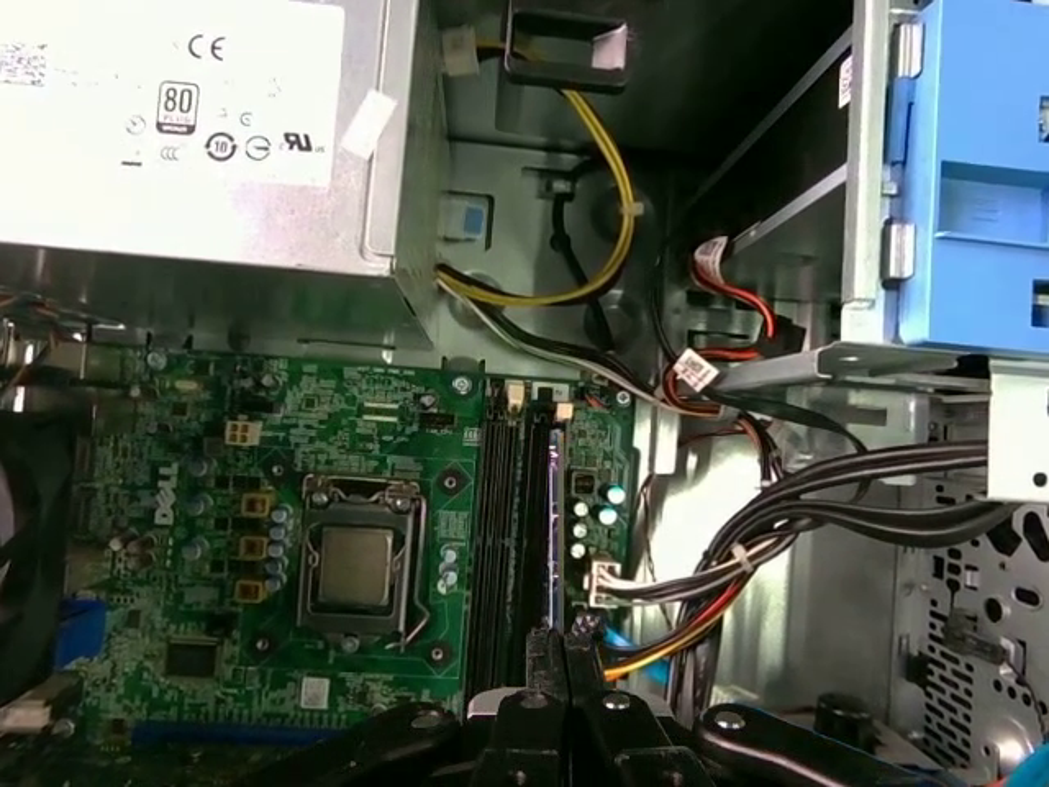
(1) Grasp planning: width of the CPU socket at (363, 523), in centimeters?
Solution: 4.8 cm
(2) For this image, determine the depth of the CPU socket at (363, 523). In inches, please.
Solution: 11.0 in
